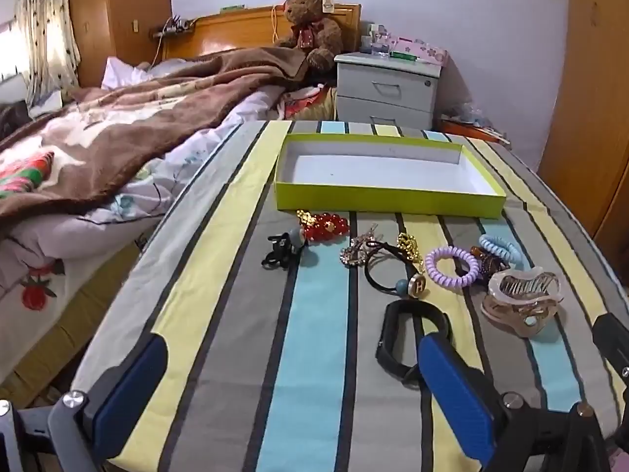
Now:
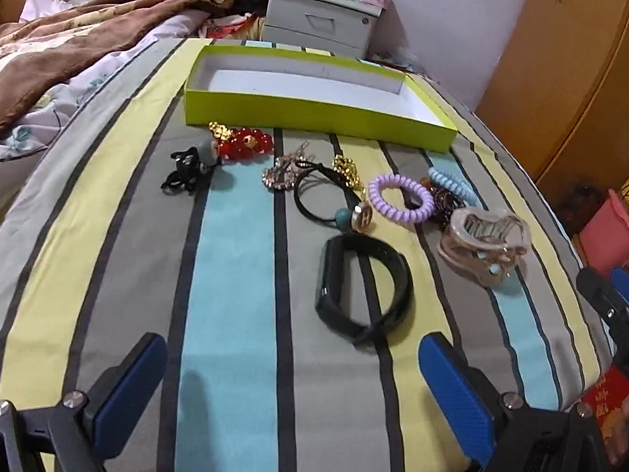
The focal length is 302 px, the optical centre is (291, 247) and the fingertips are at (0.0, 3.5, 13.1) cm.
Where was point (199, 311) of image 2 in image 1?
[288, 357]
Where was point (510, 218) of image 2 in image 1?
[547, 274]
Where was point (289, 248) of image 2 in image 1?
[359, 311]
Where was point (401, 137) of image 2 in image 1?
[457, 210]
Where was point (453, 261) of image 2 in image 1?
[493, 317]
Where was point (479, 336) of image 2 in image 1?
[512, 379]
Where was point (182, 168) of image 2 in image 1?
[277, 249]
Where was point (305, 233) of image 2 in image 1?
[372, 299]
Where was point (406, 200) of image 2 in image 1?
[457, 267]
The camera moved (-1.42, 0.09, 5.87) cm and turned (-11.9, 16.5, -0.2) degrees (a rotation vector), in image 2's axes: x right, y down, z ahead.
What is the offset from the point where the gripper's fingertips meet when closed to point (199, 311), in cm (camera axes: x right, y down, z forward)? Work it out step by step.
Same point in image 1: (288, 357)
Lens distortion: too large to triangulate
Depth ≈ 14.4 cm
Right of the camera ≈ -4.6 cm
Down from the camera ≈ 3.2 cm
From the fingertips = (right, down, depth) − fingertips = (-4.6, 3.2, 14.4) − (0.0, 3.5, 13.1) = (-4.6, -0.3, 1.3) cm
Would the fingertips close on that exact spot? maybe
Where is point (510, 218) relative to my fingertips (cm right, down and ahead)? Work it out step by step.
Same point in image 1: (547, 274)
Lens distortion: too large to triangulate
Depth ≈ 19.5 cm
Right of the camera ≈ 17.5 cm
Down from the camera ≈ -2.4 cm
From the fingertips = (right, down, depth) − fingertips = (17.5, -2.4, 19.5) − (0.0, 3.5, 13.1) = (17.5, -5.9, 6.4) cm
Would the fingertips close on that exact spot? no
